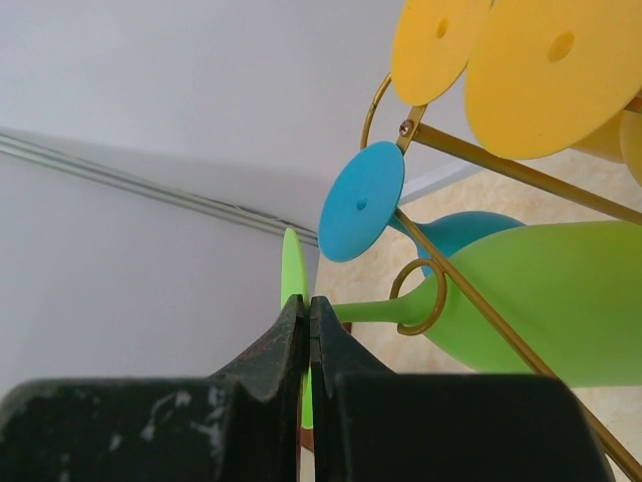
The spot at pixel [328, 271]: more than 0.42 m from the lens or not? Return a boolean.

true

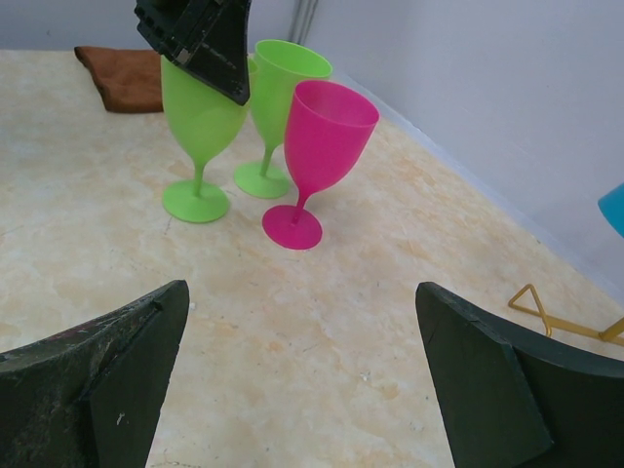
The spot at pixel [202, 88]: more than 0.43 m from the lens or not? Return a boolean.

false

